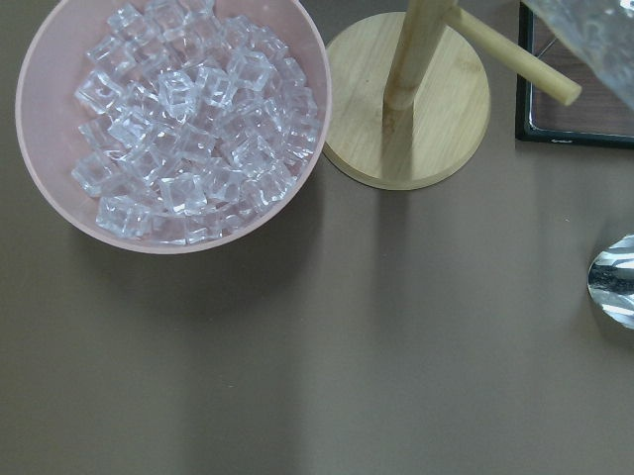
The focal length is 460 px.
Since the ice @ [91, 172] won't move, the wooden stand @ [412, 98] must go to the left in the image to meet it.
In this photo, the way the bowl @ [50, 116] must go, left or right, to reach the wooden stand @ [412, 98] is right.
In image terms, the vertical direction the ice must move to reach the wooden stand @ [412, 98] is up.
